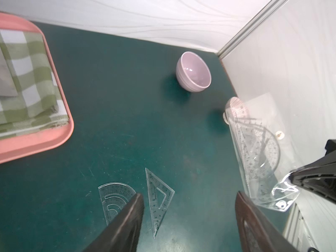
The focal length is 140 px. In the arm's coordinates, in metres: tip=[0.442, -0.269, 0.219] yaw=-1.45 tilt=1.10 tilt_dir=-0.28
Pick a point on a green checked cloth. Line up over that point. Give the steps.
Green checked cloth: pixel (26, 72)
Going straight down, the gripper lands at: (116, 203)
Error right in the picture ≈ -0.170 m
Error up in the picture ≈ 0.166 m
Picture right, in the arm's axes = (cos(yaw), sin(yaw)) = (cos(-1.45), sin(-1.45)) = (0.121, -0.993)
Picture up, in the arm's axes = (-sin(yaw), cos(yaw)) = (0.993, 0.121)
Move = error right · picture right + error up · picture up = -0.170 · (0.121, -0.993) + 0.166 · (0.993, 0.121) = (0.144, 0.189) m
New position = tip + move = (0.442, -0.269) + (0.144, 0.189) = (0.586, -0.080) m
Length of the move = √(0.144² + 0.189²) = 0.238 m
Lined up before moving (within 0.02 m)? 0.238 ≥ 0.02, so no
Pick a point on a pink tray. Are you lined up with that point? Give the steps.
Pink tray: pixel (61, 139)
Going straight down, the gripper lands at: (116, 203)
Error right in the picture ≈ -0.100 m
Error up in the picture ≈ 0.083 m
Picture right, in the arm's axes = (cos(yaw), sin(yaw)) = (cos(-1.45), sin(-1.45)) = (0.121, -0.993)
Picture up, in the arm's axes = (-sin(yaw), cos(yaw)) = (0.993, 0.121)
Move = error right · picture right + error up · picture up = -0.100 · (0.121, -0.993) + 0.083 · (0.993, 0.121) = (0.070, 0.109) m
New position = tip + move = (0.442, -0.269) + (0.070, 0.109) = (0.512, -0.160) m
Length of the move = √(0.070² + 0.109²) = 0.130 m
Lined up (within 0.02 m)? 0.130 ≥ 0.02, so no
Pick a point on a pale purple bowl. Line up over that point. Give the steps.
Pale purple bowl: pixel (193, 73)
Going straight down, the gripper lands at: (116, 203)
Error right in the picture ≈ 0.146 m
Error up in the picture ≈ 0.342 m
Picture right, in the arm's axes = (cos(yaw), sin(yaw)) = (cos(-1.45), sin(-1.45)) = (0.121, -0.993)
Picture up, in the arm's axes = (-sin(yaw), cos(yaw)) = (0.993, 0.121)
Move = error right · picture right + error up · picture up = 0.146 · (0.121, -0.993) + 0.342 · (0.993, 0.121) = (0.357, -0.104) m
New position = tip + move = (0.442, -0.269) + (0.357, -0.104) = (0.799, -0.373) m
Length of the move = √(0.357² + (-0.104)²) = 0.372 m
Lined up before moving (within 0.02 m)? 0.372 ≥ 0.02, so no
